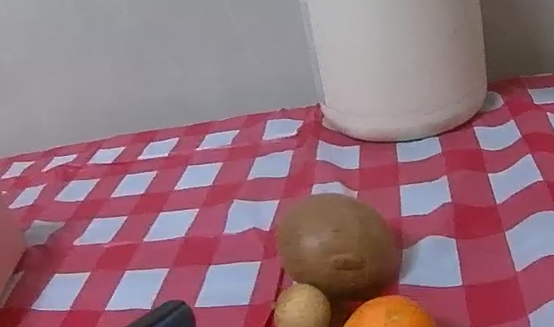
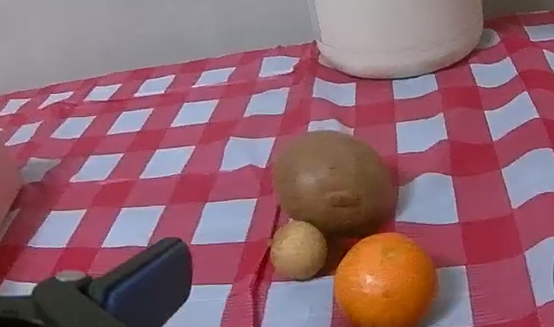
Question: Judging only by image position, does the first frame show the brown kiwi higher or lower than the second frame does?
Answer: lower

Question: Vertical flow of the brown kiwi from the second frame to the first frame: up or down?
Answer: down

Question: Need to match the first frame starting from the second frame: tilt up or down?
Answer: up

